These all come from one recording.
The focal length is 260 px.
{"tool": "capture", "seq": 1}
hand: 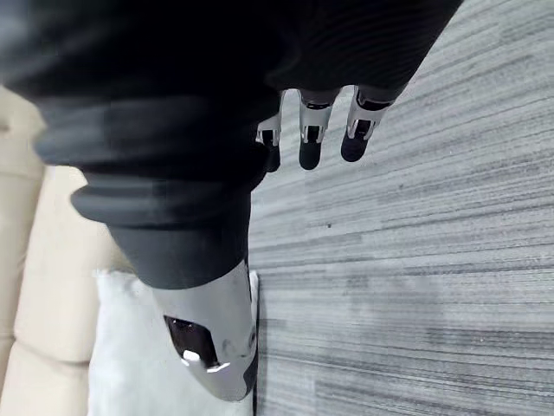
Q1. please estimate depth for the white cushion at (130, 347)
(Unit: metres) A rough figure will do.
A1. Approximately 0.55 m.

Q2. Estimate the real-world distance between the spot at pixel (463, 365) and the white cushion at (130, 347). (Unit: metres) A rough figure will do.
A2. 0.63 m or so.

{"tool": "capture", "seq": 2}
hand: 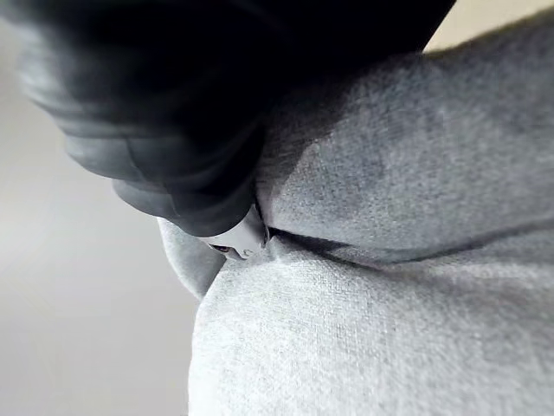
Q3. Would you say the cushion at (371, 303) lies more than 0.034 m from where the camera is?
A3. yep

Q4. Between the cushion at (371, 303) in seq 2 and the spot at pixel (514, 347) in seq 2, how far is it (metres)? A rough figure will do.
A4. I get 0.03 m.

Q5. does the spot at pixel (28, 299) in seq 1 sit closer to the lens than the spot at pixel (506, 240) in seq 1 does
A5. nope

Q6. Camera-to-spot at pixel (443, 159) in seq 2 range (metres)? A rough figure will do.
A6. Estimated at 0.08 m.

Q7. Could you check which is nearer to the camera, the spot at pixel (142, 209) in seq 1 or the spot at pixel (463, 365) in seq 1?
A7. That's the spot at pixel (142, 209) in seq 1.

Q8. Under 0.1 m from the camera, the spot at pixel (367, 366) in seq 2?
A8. yep

